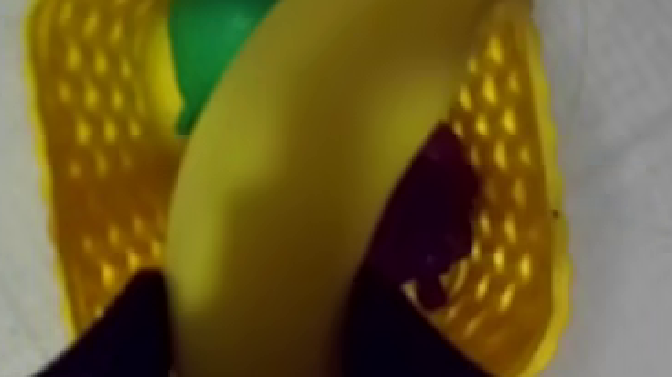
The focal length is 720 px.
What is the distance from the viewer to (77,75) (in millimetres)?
246

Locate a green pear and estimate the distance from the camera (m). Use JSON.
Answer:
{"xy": [216, 22], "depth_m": 0.272}

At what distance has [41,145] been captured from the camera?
0.23 meters

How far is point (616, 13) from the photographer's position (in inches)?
13.15

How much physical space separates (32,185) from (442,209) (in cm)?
19.9

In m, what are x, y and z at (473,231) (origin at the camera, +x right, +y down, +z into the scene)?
(0.057, 0.018, 0.290)

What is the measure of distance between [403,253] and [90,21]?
0.15 meters

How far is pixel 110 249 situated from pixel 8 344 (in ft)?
0.43

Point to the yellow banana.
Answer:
(328, 150)

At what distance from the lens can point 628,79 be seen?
336 millimetres

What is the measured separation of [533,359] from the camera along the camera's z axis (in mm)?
239

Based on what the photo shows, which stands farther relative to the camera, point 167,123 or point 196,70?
point 167,123

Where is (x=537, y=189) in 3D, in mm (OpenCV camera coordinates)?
(74, 1, 255)

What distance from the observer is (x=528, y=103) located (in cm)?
25.3

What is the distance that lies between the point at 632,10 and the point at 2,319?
0.36 m

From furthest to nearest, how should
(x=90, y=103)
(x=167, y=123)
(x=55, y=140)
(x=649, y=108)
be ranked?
(x=649, y=108), (x=167, y=123), (x=90, y=103), (x=55, y=140)

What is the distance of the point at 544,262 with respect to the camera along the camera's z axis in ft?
0.82

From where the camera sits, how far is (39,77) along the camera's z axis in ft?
0.74

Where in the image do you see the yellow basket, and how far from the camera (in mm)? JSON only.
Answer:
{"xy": [92, 96], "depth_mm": 254}

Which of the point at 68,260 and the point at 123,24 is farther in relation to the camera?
the point at 123,24
